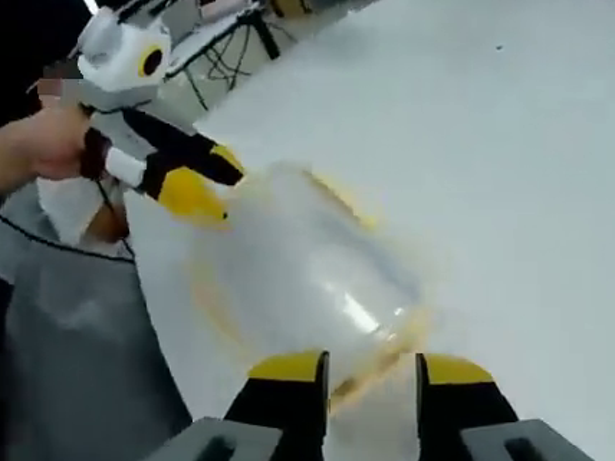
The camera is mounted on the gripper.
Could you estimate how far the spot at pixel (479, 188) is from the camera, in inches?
Around 9.1 inches.

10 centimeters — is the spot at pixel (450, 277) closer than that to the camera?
no

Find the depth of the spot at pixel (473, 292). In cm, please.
Maybe 18.8 centimeters.

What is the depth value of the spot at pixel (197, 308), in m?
Maybe 0.294 meters.

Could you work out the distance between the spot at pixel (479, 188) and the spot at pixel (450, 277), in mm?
Best guess: 89 millimeters.

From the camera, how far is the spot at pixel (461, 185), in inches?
It's roughly 9.4 inches from the lens.

